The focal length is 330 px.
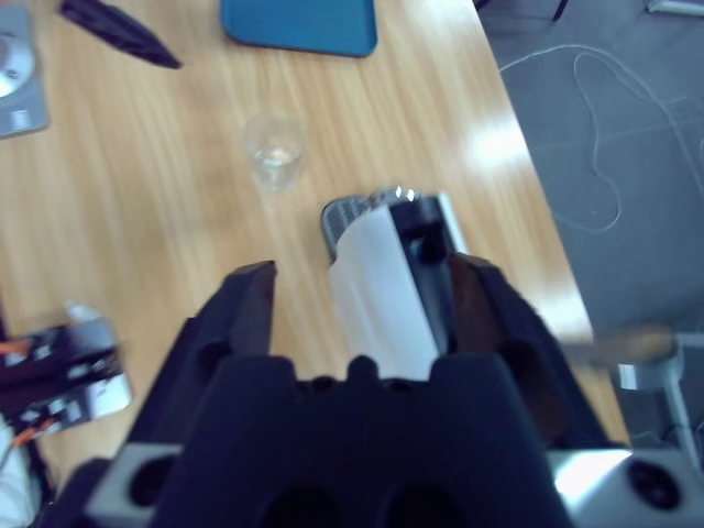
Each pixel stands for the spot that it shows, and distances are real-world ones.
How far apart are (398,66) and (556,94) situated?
1.58 metres

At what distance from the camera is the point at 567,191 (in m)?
1.60

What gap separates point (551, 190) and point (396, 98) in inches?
53.55

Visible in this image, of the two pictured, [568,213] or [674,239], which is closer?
[568,213]

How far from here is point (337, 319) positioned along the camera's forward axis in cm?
46.8

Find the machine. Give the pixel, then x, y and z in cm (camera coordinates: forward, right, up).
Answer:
(391,281), at (27.6, 2.5, -0.1)

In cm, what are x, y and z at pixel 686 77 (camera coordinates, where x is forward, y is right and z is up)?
(200.4, 211.4, 131.3)

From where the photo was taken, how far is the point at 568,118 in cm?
167.1

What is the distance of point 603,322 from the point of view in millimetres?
1547

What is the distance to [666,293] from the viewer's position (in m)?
1.68

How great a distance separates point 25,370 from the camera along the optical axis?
12.35 inches

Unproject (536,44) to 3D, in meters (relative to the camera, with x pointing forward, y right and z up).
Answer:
(1.681, 0.913, 1.228)

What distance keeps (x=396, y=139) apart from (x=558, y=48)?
1.85 metres

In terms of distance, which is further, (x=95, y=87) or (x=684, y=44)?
(x=684, y=44)

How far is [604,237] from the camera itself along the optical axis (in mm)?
1623

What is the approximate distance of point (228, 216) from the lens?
0.45 m

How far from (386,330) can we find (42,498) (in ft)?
1.44
